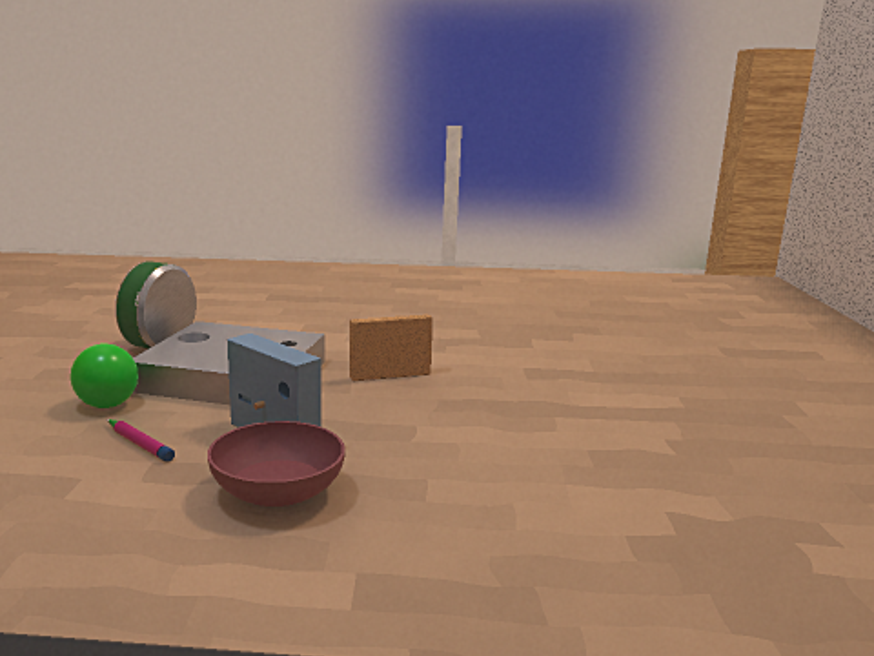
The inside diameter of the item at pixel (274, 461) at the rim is 8cm.
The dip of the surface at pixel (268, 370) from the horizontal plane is 90 degrees.
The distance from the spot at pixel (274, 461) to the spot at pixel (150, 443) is 9cm.
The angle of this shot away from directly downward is 73 degrees.
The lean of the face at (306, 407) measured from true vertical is 0 degrees.
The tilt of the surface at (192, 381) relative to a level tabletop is 90 degrees.
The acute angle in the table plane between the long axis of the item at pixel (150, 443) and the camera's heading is 51 degrees.
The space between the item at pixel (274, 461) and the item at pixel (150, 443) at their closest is 5cm.
